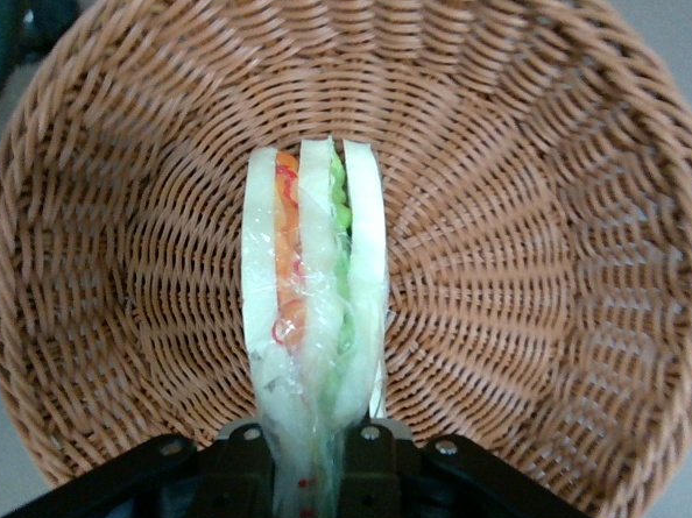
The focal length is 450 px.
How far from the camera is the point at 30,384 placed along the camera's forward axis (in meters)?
0.194

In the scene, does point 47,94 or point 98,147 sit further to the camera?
point 98,147

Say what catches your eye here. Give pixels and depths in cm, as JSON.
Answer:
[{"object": "reddish-brown wicker basket", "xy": [542, 253], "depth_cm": 20.5}, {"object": "sandwich", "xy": [312, 309], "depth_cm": 13.8}]

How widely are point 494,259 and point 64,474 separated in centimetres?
20.9

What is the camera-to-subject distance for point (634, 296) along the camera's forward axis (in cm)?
18.3

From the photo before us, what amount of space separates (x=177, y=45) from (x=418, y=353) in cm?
16.9

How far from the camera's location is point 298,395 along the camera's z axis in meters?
0.126

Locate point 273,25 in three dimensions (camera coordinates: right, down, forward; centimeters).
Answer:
(-3.0, -9.7, 18.8)

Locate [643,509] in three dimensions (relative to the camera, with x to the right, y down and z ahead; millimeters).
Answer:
(117, 99, 174)

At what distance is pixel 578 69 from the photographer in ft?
0.539

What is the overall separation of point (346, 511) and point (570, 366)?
0.166 metres

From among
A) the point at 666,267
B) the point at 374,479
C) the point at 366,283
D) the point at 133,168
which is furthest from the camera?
the point at 133,168

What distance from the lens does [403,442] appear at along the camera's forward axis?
0.116 metres

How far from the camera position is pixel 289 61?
0.670 feet

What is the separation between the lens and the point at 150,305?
224 millimetres

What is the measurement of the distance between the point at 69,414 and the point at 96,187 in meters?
0.102

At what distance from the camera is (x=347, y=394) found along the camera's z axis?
0.423 ft

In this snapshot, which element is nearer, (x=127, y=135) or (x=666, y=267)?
(x=666, y=267)
